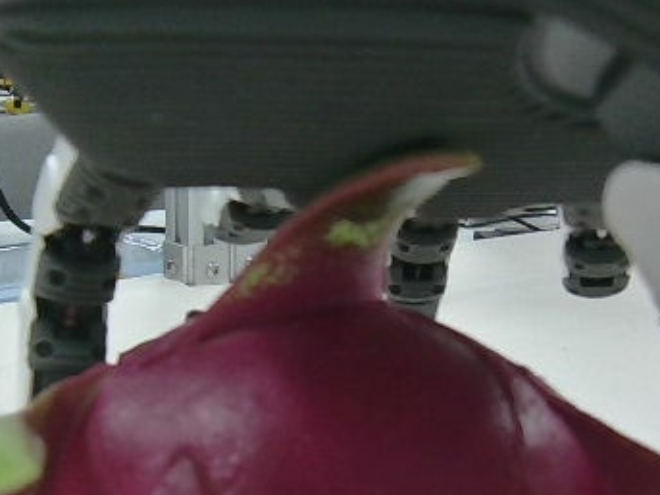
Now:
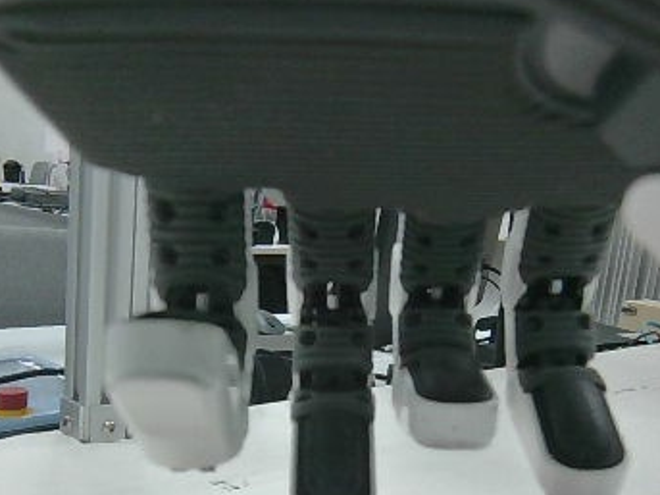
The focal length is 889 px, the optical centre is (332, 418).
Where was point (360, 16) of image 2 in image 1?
on the gripper
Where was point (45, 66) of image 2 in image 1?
on the gripper
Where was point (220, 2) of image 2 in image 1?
on the gripper
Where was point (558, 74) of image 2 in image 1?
on the gripper
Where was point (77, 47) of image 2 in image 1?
on the gripper
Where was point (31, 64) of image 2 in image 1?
on the gripper
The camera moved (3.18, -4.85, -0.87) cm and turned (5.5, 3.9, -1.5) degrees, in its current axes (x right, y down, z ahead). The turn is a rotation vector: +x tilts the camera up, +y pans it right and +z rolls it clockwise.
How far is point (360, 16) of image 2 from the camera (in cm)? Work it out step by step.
Match in image 1: it moves with the camera, so can't triangulate
Depth by eye ≈ 7.4 cm
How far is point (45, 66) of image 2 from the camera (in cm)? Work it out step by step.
Match in image 1: it moves with the camera, so can't triangulate
Depth by eye ≈ 8.2 cm
